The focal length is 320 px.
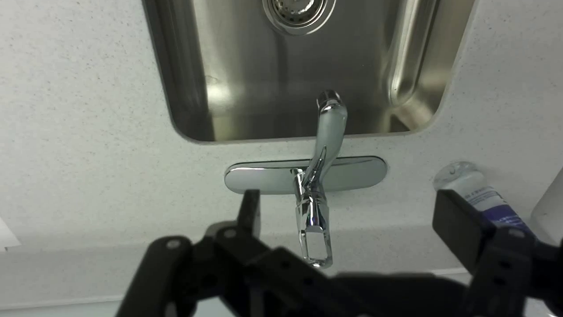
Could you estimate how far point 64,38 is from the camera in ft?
1.193

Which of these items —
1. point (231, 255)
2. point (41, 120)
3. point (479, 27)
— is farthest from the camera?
point (41, 120)

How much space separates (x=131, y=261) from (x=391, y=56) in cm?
56.7

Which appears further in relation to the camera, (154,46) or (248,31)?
(248,31)

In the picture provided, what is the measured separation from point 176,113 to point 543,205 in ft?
2.220

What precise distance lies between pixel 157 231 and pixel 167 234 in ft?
0.058

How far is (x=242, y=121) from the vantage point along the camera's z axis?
57.0 cm

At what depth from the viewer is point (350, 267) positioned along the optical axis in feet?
1.779

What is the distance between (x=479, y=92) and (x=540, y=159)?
0.198 m

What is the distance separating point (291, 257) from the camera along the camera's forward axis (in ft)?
0.313

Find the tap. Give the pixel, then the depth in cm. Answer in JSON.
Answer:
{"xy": [313, 180], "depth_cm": 43.3}

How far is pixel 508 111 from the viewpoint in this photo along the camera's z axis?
1.552 feet

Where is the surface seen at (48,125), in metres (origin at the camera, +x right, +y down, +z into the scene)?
(-0.307, -0.044, 0.429)

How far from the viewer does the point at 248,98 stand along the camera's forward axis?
0.588 meters

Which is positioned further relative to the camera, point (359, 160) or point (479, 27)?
point (359, 160)

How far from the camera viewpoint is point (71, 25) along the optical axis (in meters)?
0.357

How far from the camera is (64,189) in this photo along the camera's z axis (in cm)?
49.6

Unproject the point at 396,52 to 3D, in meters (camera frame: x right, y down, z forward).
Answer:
(0.196, -0.180, 0.552)
